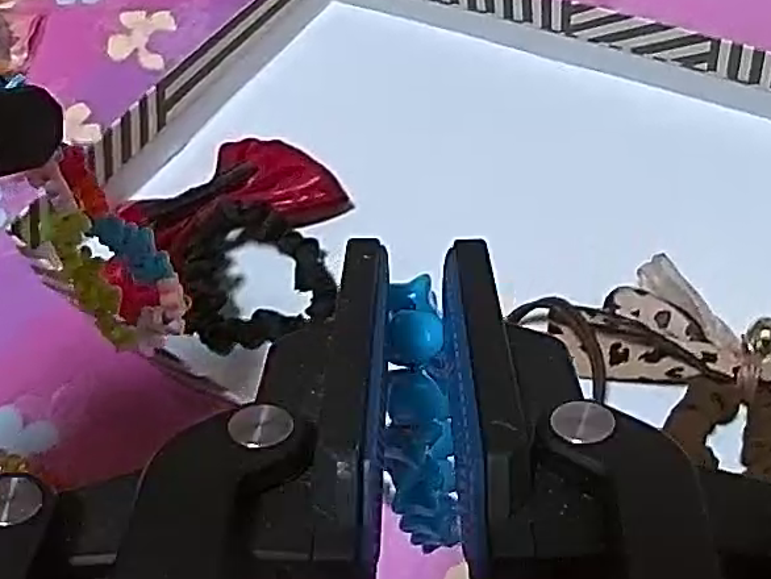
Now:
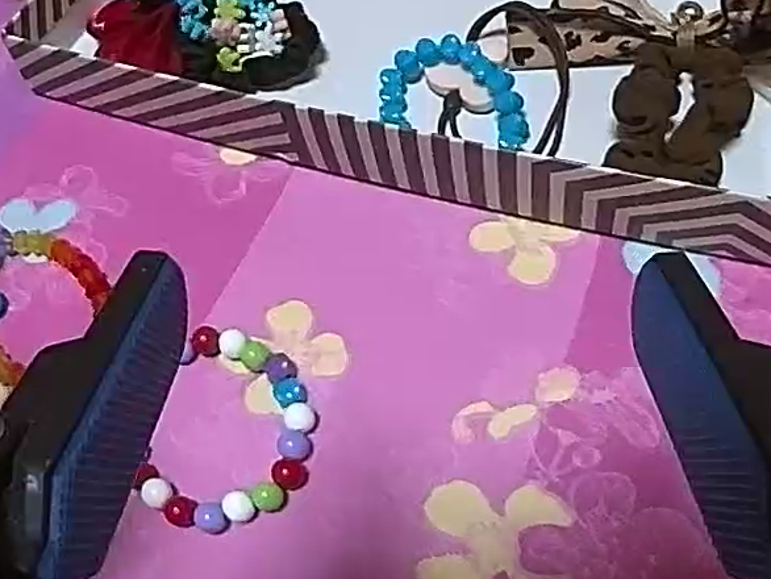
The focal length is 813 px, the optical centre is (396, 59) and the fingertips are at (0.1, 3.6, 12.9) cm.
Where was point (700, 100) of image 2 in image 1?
[747, 461]
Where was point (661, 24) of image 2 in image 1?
[724, 351]
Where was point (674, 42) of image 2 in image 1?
[733, 381]
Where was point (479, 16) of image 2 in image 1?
[518, 306]
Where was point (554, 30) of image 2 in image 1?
[598, 340]
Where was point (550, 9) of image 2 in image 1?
[600, 313]
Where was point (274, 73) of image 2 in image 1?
[280, 333]
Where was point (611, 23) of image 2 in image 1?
[665, 343]
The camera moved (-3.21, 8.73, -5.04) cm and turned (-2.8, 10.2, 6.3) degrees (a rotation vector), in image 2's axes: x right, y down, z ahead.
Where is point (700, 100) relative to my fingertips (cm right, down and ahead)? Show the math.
In image 1: (747, 461)
Lens distortion: too large to triangulate
Depth ≈ 27.5 cm
Right of the camera ≈ 10.8 cm
Down from the camera ≈ 1.4 cm
From the fingertips = (right, down, depth) − fingertips = (10.8, 1.4, 27.5) − (0.1, 3.6, 12.9) = (10.7, -2.2, 14.6) cm
Would the fingertips close on that exact spot? no
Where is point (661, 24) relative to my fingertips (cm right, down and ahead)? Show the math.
In image 1: (724, 351)
Lens distortion: too large to triangulate
Depth ≈ 30.8 cm
Right of the camera ≈ 10.4 cm
Down from the camera ≈ -1.4 cm
From the fingertips = (right, down, depth) − fingertips = (10.4, -1.4, 30.8) − (0.1, 3.6, 12.9) = (10.3, -5.0, 17.9) cm
Would the fingertips close on that exact spot? no
